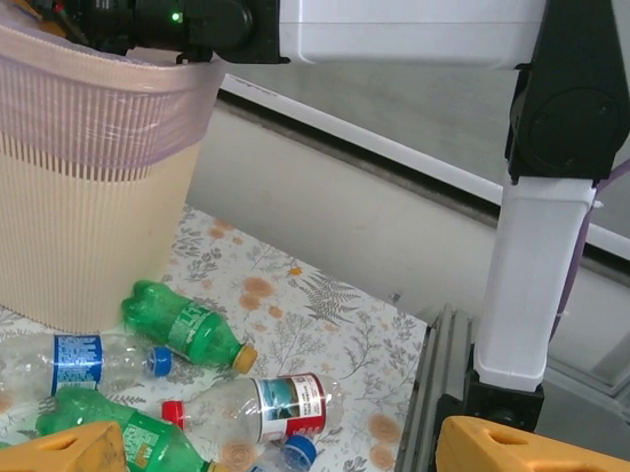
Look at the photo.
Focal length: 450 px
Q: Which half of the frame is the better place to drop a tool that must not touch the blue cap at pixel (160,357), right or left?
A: right
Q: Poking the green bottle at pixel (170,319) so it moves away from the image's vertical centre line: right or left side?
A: right
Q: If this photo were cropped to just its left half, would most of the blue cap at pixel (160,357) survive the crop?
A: yes
